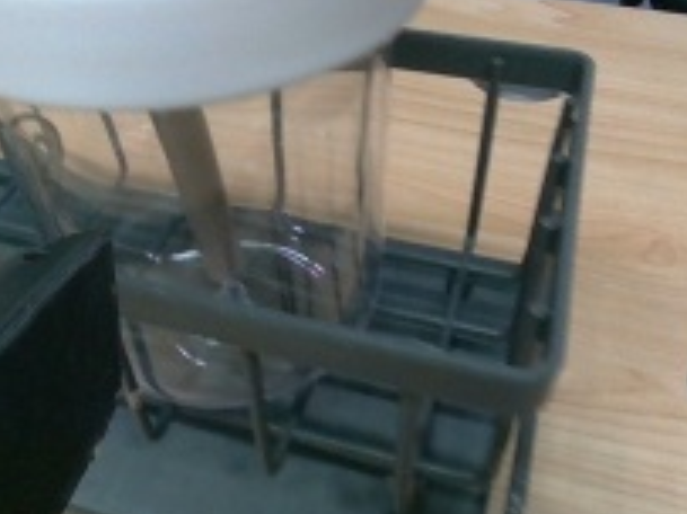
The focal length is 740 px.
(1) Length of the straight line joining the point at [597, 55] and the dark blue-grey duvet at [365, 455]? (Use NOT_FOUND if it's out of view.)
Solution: NOT_FOUND
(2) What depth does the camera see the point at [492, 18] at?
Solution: roughly 15.2 inches
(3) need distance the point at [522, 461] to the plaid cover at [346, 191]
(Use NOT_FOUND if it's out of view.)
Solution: NOT_FOUND
